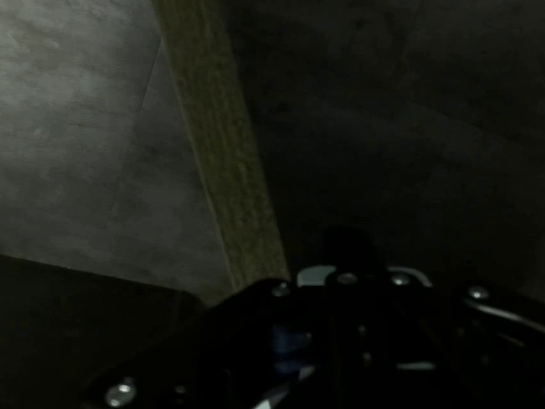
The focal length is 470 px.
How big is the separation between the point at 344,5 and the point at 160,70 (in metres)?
0.377

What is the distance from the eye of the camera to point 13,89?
898 mm

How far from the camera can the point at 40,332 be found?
0.739 meters

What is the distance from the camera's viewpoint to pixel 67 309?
32.33 inches

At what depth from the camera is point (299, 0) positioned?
0.905 metres

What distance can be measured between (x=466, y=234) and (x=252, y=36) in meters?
0.619

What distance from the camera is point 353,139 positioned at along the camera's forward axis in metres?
0.977

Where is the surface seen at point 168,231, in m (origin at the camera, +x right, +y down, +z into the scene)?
(-0.222, 0.058, 0.995)

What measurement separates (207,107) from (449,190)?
0.951m

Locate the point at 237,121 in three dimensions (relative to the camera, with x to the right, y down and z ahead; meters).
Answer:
(-0.012, -0.028, 0.158)

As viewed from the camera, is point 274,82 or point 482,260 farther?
point 482,260

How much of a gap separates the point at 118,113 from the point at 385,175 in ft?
1.838

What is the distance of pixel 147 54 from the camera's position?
0.915 m

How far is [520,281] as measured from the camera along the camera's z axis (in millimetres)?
1084

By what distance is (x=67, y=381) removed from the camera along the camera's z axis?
643 mm

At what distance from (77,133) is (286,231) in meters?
0.472

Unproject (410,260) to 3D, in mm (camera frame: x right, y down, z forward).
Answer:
(306, 125, 1051)

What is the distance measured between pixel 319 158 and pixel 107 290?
505 millimetres

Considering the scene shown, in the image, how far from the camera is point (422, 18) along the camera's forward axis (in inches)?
36.59

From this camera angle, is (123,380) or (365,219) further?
(365,219)

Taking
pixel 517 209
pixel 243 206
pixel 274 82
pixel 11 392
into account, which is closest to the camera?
pixel 243 206

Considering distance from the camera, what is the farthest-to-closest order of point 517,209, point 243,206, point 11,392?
point 517,209, point 11,392, point 243,206
